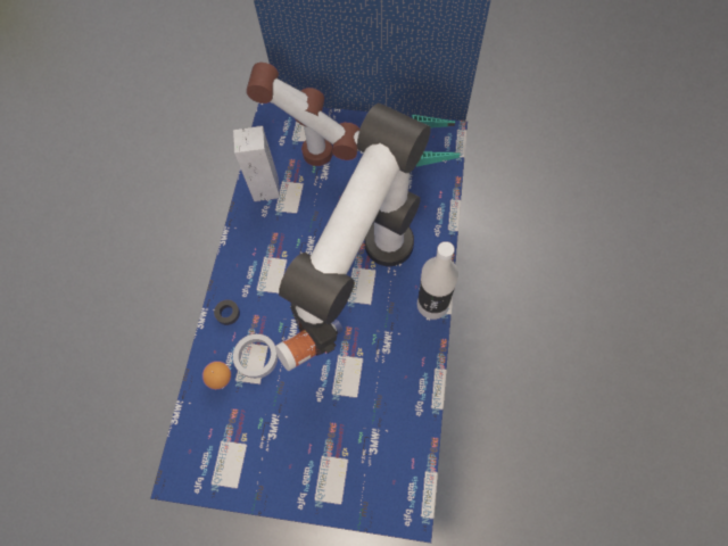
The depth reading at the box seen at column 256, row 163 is 4 ft.
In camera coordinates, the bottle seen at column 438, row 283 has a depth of 4 ft.
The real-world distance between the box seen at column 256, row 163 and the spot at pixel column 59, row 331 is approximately 5 ft.
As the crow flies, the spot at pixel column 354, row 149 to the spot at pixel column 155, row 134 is 5 ft.
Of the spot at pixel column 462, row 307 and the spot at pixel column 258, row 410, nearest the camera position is the spot at pixel column 258, row 410.
